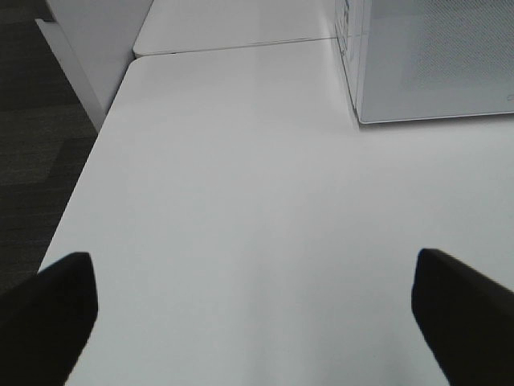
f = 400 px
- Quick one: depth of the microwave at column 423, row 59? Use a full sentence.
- Relative to the camera, the microwave at column 423, row 59 sits at a depth of 43.7 cm.
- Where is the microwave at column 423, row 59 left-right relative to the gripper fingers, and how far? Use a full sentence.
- The left/right gap between the gripper fingers and the microwave at column 423, row 59 measures 18.9 cm to the right.
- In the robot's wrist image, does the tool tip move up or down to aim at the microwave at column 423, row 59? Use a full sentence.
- From the wrist cam's viewpoint, getting the tool on the microwave at column 423, row 59 means going up.
